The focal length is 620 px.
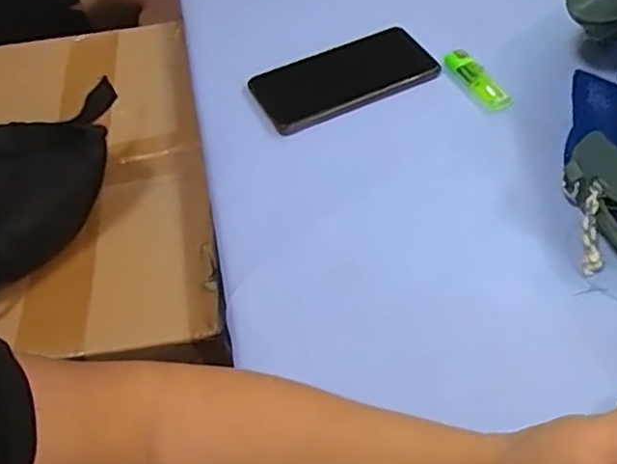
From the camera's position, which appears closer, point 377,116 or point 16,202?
point 16,202

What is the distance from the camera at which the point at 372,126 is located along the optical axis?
523 mm

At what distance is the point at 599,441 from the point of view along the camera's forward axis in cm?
25.3

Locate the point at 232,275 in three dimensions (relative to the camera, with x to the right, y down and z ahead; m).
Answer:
(-0.055, 0.032, 0.451)

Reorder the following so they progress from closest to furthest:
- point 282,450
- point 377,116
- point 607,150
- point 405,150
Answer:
1. point 282,450
2. point 607,150
3. point 405,150
4. point 377,116

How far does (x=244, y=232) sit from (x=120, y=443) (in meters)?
0.184

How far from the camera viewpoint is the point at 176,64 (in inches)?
27.88

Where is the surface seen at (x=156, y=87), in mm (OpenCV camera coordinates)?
(-176, -168, 715)

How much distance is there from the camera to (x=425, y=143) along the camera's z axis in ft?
1.606

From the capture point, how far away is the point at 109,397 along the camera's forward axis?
0.337 metres

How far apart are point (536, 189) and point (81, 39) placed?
52.8cm

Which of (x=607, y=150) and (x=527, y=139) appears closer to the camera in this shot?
(x=607, y=150)

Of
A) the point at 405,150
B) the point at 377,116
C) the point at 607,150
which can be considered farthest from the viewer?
the point at 377,116

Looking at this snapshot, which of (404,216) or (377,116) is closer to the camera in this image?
(404,216)

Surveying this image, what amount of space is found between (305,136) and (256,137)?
4.2 centimetres

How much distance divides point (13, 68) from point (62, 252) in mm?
299

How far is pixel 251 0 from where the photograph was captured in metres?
0.880

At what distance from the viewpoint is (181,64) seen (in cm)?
71.3

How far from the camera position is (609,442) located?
0.252m

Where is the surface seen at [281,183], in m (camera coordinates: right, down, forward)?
(-0.021, -0.039, 0.496)

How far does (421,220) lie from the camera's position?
463 millimetres

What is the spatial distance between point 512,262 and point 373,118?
179 mm

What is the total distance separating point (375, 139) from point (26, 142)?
0.965 feet
